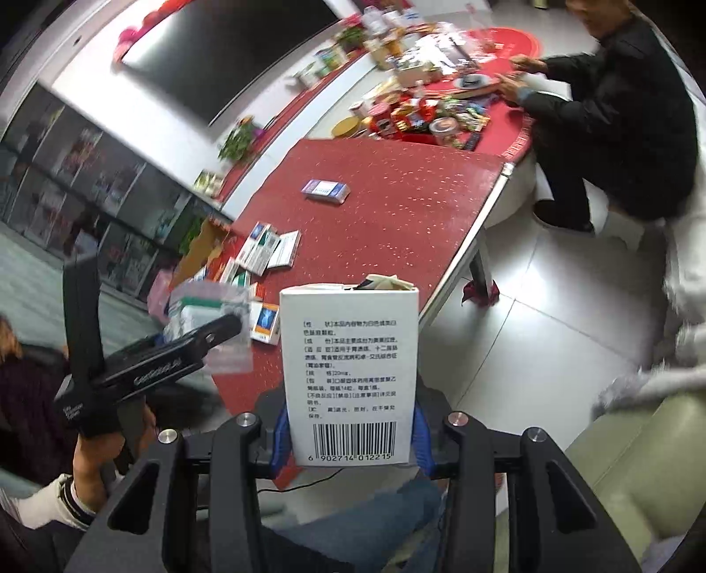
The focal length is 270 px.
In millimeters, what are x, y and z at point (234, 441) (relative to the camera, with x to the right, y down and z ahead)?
(-35, 43, 67)

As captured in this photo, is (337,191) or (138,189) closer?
(337,191)

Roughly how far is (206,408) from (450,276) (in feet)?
4.905

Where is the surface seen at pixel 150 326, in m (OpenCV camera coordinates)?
(-1.391, 0.213, 1.500)

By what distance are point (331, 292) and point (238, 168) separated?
2247mm

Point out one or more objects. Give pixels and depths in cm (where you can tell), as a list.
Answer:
- pale green seat (636, 467)
- clear tub (203, 309)
- white medicine box (351, 353): 9.0 cm

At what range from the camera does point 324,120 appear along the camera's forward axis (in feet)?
6.712

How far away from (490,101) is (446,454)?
1.113m

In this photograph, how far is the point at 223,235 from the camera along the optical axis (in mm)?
887

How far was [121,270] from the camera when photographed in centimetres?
147.0

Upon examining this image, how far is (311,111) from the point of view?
192.9 cm

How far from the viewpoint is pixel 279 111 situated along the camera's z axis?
6.586ft

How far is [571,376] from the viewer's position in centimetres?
62.2

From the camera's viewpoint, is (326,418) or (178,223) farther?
(178,223)

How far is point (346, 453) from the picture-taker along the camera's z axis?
0.090m

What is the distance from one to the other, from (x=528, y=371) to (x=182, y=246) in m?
2.215

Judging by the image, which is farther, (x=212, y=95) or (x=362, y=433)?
(x=212, y=95)

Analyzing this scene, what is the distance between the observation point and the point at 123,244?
1.415 metres
